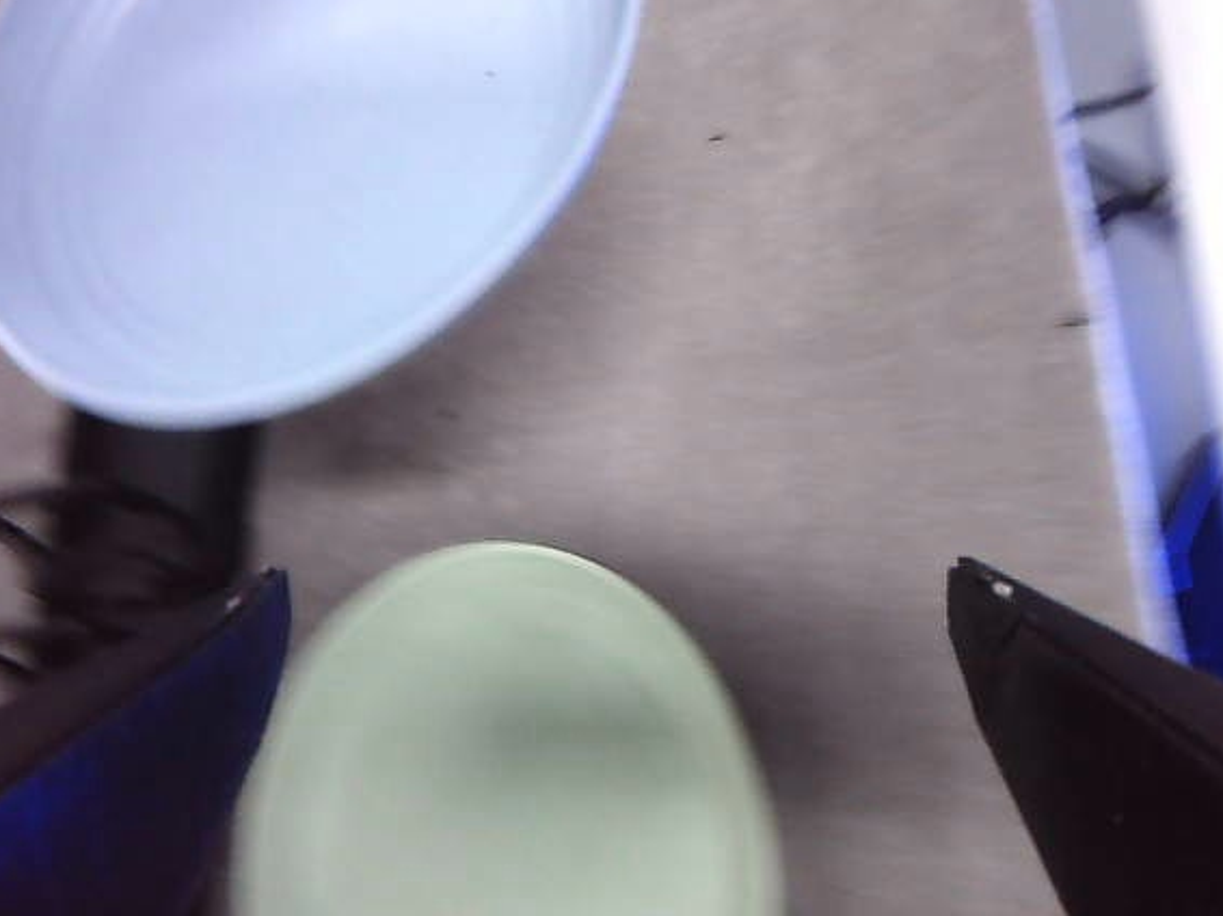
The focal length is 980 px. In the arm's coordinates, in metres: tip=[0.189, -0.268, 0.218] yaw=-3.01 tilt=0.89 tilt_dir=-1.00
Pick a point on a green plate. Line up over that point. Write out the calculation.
Green plate: pixel (578, 770)
Where the gripper would land: (943, 734)
Error right in the picture ~ -0.122 m
Error up in the picture ~ -0.007 m
Picture right, in the arm's axes = (cos(yaw), sin(yaw)) = (cos(-3.01), sin(-3.01)) = (-0.991, -0.131)
Picture up, in the arm's axes = (-sin(yaw), cos(yaw)) = (0.131, -0.991)
Move = error right * picture right + error up * picture up = -0.122 * (-0.991, -0.131) + (-0.007) * (0.131, -0.991) = (0.120, 0.023) m
Target = tip + move = (0.189, -0.268) + (0.120, 0.023) = (0.309, -0.245) m
Distance to move = sqrt(0.120**2 + 0.023**2) = 0.122 m
Lined up before moving (within 0.02 m)? 0.122 >= 0.02, so no
